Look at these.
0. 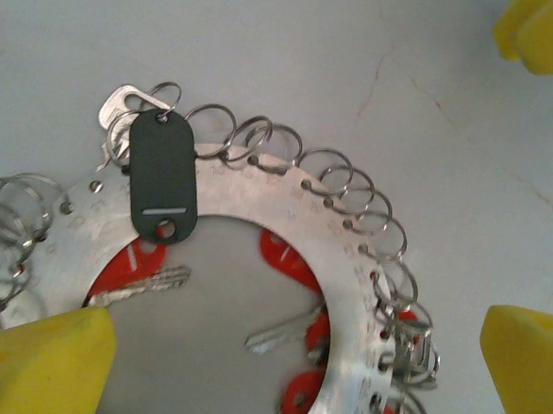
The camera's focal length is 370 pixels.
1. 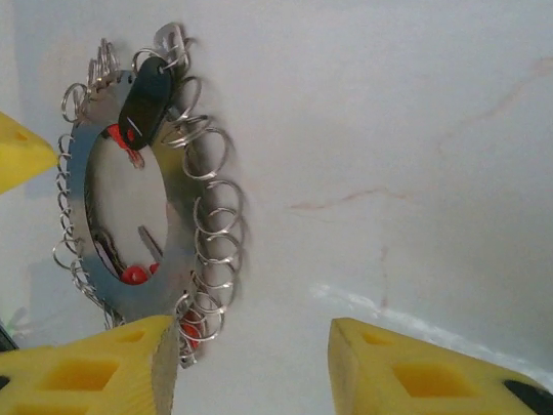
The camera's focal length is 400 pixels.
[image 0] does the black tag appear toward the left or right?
Left.

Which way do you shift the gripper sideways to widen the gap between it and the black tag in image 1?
Right.

